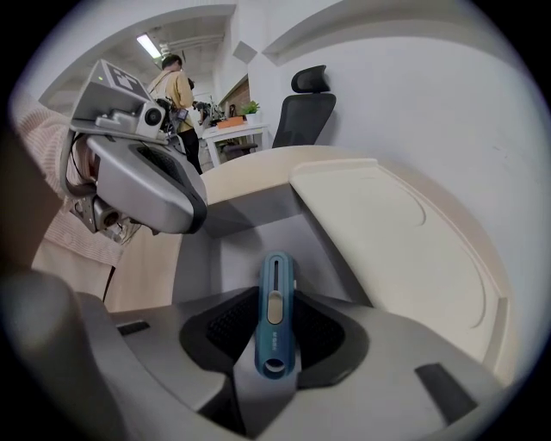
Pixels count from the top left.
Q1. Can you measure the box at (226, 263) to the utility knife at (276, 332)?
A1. 87 mm.

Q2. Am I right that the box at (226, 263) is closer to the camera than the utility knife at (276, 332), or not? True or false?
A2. False.

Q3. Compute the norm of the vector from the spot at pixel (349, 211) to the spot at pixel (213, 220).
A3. 146 mm.

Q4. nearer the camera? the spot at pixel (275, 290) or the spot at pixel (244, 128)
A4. The spot at pixel (275, 290).

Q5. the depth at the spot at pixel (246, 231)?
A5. 171 mm.

